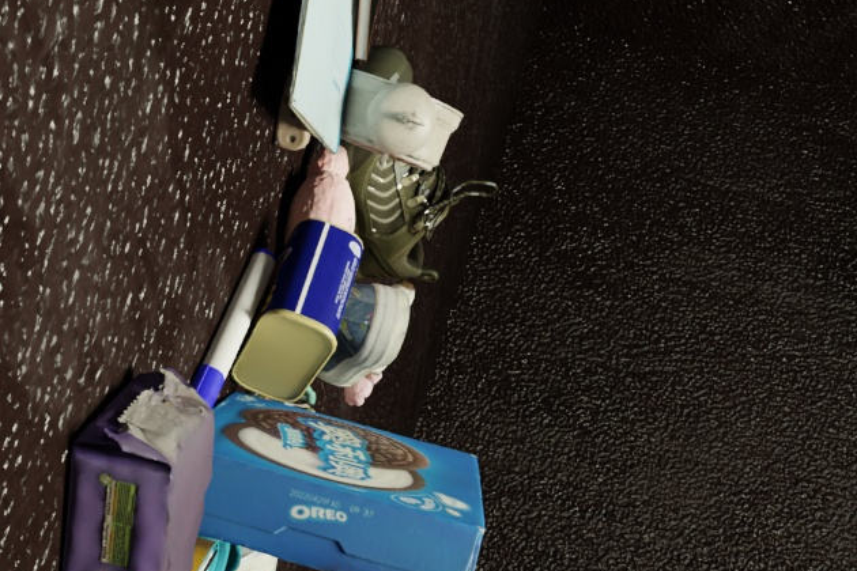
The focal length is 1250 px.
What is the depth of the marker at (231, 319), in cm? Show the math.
Edge pixels: (270, 252), (201, 397)
Physical size across the line of sight ≈ 11.1 cm
Apparent size = √((270 − 201)² + (397 − 252)²) = 161 px
Depth = focal length × physical size ÷ apparent size = 1250 × 11.1 ÷ 161 = 86.2 cm
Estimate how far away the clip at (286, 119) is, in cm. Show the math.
Edge pixels: (290, 80), (278, 146)
Physical size across the line of sight ≈ 4.7 cm
Apparent size = √((290 − 278)² + (146 − 80)²) = 67 px
Depth = focal length × physical size ÷ apparent size = 1250 × 4.7 ÷ 67 = 87.7 cm
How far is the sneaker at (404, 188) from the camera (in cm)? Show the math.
Edge pixels: (398, 48), (408, 282)
Physical size across the line of sight ≈ 20.8 cm
Apparent size = √((408 − 398)² + (282 − 48)²) = 234 px
Depth = focal length × physical size ÷ apparent size = 1250 × 20.8 ÷ 234 = 111.1 cm
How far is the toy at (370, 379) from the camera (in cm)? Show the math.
Edge pixels: (397, 284), (359, 406)
Physical size across the line of sight ≈ 12.0 cm
Apparent size = √((397 − 359)² + (406 − 284)²) = 128 px
Depth = focal length × physical size ÷ apparent size = 1250 × 12.0 ÷ 128 = 117.2 cm
